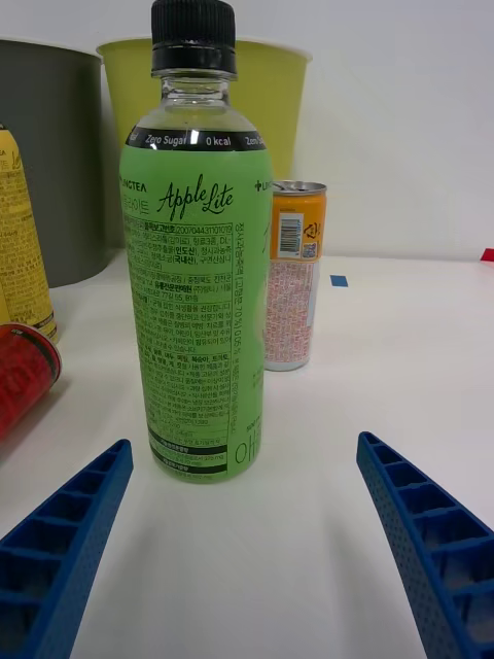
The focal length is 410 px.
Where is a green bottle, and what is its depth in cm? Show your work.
Position in the image: (197, 258)
Edge pixels: (126, 240), (269, 240)
Apparent size = 269 - 126 = 143 px
True size ≈ 5.8 cm
Depth = focal length * true size / apparent size = 410 * 5.8 / 143 = 16.6 cm
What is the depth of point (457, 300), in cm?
44.4
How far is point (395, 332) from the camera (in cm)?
37.3
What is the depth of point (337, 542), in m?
0.186
